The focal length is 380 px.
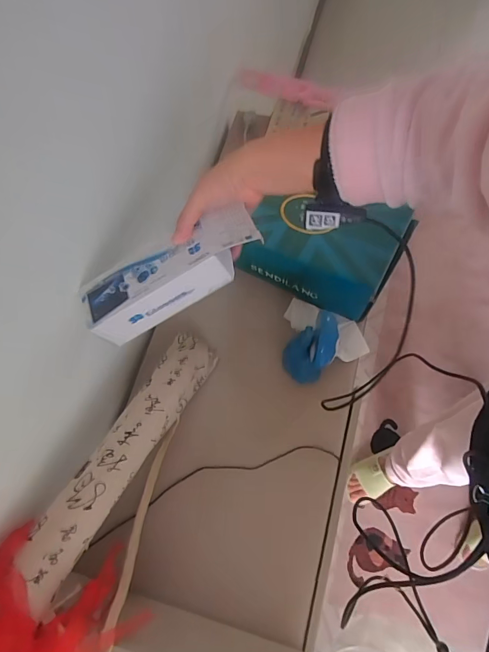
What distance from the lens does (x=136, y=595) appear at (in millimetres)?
578

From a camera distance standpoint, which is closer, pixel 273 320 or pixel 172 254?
pixel 172 254

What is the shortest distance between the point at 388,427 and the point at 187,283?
105.8cm

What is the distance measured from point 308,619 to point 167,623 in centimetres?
22.0

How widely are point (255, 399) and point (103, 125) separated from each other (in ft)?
1.687

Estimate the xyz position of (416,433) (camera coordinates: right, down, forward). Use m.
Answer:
(0.466, 0.293, 1.014)

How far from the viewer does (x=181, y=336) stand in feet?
2.387

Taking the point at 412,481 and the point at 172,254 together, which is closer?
the point at 172,254

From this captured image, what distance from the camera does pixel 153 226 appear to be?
766 millimetres

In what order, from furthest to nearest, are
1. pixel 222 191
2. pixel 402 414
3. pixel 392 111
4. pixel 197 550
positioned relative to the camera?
pixel 402 414 > pixel 197 550 > pixel 222 191 > pixel 392 111

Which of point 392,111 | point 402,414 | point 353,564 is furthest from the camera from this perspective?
point 402,414

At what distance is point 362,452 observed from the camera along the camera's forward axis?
1260 millimetres

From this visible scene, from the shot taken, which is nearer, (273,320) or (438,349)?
(273,320)

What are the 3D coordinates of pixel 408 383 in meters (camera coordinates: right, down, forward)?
(0.570, 0.206, 1.315)

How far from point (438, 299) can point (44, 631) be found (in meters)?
1.487

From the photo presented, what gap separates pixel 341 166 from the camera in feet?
1.285

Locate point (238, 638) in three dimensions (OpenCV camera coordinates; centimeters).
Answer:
(-1.0, 48.1, 55.2)

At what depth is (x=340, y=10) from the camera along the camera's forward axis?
3.606 ft

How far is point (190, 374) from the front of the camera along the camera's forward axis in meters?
0.666

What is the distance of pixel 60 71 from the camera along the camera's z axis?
51.6 cm

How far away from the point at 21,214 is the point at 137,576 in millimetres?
615

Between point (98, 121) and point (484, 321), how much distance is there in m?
1.415

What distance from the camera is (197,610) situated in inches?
22.74
